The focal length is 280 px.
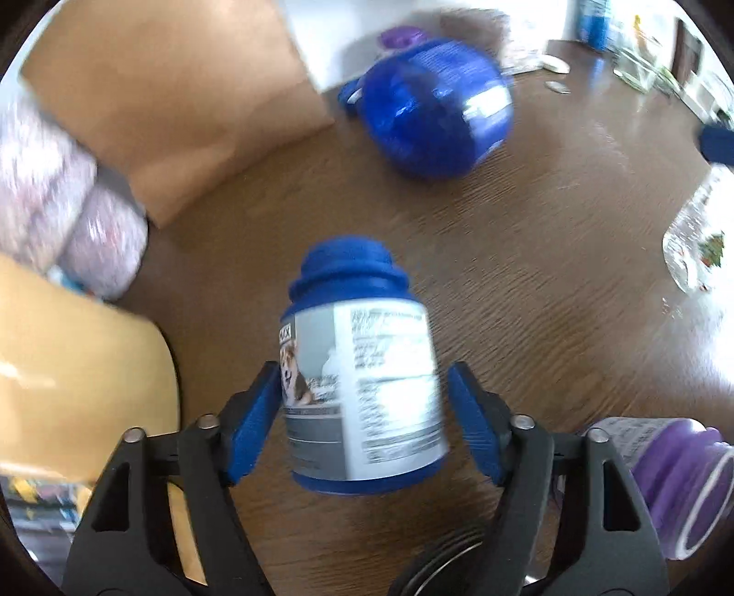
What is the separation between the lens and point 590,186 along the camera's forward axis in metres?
0.161

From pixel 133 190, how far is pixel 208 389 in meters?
0.211

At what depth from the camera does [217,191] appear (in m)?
0.230

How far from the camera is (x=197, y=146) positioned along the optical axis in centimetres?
19.1

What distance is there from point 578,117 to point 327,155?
0.261 m

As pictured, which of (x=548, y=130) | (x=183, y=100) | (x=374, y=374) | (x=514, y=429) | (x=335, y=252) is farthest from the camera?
(x=548, y=130)

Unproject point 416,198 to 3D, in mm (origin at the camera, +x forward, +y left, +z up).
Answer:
(184, -35, 65)

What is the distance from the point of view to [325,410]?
9.4 cm

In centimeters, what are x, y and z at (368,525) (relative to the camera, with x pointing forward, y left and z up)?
(12.4, -0.2, -13.5)

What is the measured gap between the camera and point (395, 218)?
0.182m

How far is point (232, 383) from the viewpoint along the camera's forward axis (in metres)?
0.169

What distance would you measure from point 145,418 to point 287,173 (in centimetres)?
21.7

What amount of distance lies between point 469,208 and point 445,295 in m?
0.064

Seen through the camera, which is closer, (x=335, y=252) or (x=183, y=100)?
(x=335, y=252)

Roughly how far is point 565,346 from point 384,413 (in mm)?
120

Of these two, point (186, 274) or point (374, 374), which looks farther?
point (186, 274)

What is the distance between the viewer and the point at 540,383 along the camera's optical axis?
132mm

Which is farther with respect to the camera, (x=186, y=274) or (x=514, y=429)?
(x=186, y=274)

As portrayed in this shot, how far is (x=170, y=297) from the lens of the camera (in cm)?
20.3

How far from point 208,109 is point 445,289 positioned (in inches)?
8.93

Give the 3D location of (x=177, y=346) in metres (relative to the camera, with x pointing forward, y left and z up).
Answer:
(0.186, 0.148, -0.042)

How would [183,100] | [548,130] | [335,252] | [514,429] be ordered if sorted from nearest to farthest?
[514,429], [335,252], [183,100], [548,130]

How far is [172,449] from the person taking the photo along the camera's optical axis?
64 mm
